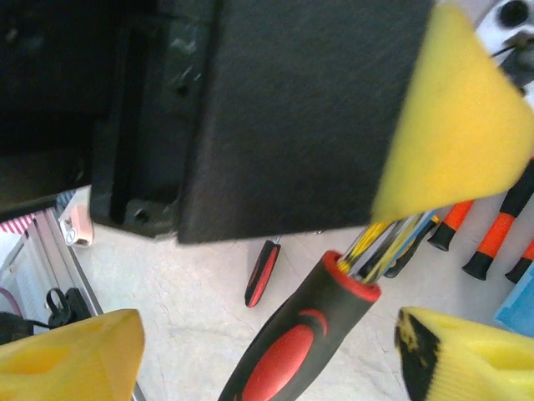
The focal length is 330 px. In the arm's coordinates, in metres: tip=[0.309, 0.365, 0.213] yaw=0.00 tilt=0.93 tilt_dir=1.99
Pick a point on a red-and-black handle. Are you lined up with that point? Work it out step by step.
Red-and-black handle: pixel (292, 350)
Spot straight below the gripper: (268, 325)
Error right in the image ≈ 0.009 m
Error up in the image ≈ -0.006 m
Image right, in the arm's axes = (cos(yaw), sin(yaw)) = (cos(0.00), sin(0.00)) = (1.000, 0.000)
Image up, in the arm's axes = (-sin(yaw), cos(yaw)) = (0.000, 1.000)
Move = error right * image right + error up * image up = 0.009 * (1.000, 0.000) + (-0.006) * (0.000, 1.000) = (0.009, -0.006) m
Target = tip + move = (0.309, 0.365) + (0.009, -0.006) = (0.318, 0.359) m
Distance to move = sqrt(0.009^2 + (-0.006)^2) = 0.011 m
Lined up (within 0.02 m)? 0.011 < 0.02, so yes
